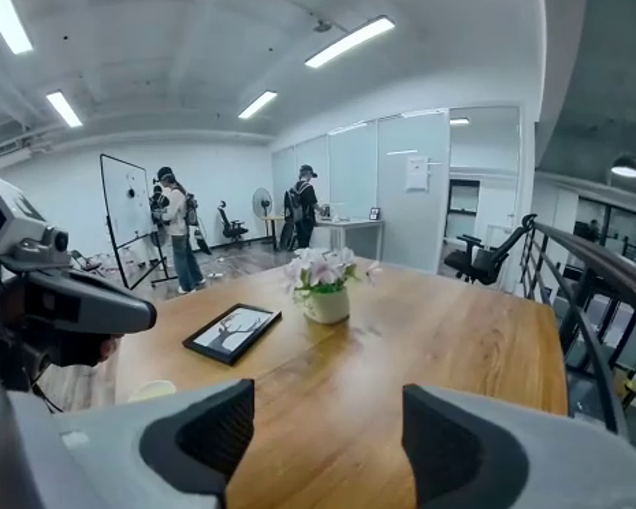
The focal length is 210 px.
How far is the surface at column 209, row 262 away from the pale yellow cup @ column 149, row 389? 424.3 centimeters
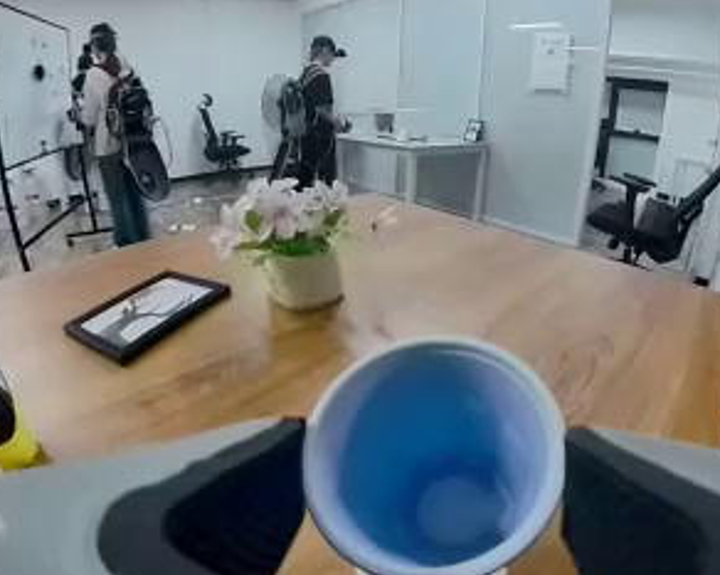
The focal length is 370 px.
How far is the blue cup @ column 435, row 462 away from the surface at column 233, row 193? 472.3 centimeters
